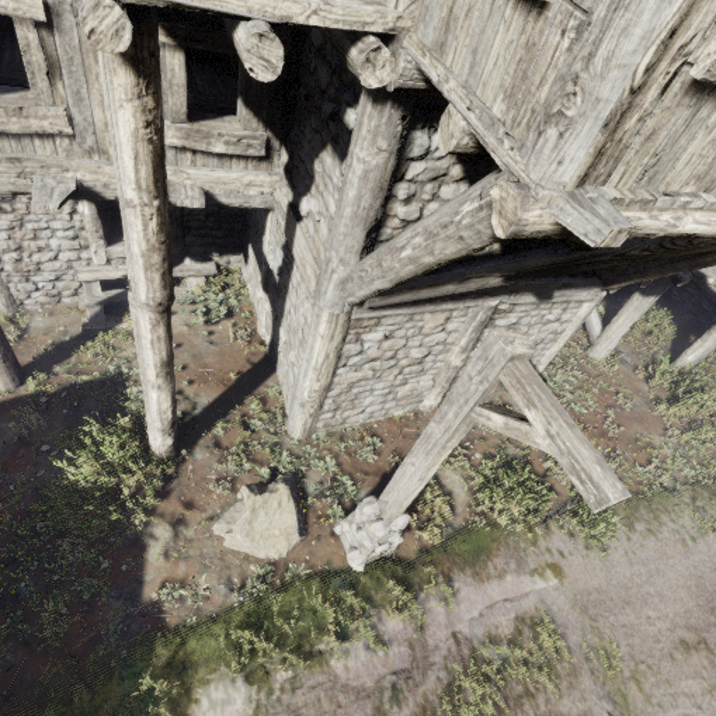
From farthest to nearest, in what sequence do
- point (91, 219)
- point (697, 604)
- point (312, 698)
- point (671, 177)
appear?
point (91, 219) → point (697, 604) → point (312, 698) → point (671, 177)

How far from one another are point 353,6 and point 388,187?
158 centimetres

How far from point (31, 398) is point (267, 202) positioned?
5.61m

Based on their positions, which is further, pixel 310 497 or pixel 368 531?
pixel 310 497

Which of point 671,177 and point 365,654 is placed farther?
point 365,654

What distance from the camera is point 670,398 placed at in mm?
10342

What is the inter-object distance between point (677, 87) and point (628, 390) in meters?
9.05

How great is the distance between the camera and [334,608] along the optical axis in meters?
6.11

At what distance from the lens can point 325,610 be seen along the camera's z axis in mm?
6229

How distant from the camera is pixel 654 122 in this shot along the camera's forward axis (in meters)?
2.63

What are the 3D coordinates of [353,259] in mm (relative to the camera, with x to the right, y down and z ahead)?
(-56, -1154, 5348)

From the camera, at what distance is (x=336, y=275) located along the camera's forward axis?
5.56 metres

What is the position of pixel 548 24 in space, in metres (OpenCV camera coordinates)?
(1.07, -1.87, 2.61)

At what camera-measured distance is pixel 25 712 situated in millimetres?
5448

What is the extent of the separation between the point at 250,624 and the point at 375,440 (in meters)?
3.53

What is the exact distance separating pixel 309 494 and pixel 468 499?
2.79m

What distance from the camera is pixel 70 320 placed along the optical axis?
9.77m

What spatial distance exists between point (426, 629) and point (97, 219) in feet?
30.6

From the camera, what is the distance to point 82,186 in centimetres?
628

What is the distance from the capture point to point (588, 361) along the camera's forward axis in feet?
34.9

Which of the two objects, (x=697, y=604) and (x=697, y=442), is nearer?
(x=697, y=604)

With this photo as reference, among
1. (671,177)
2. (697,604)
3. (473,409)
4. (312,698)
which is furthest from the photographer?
(697,604)

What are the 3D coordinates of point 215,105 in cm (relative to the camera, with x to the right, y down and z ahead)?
(-251, -442, 814)
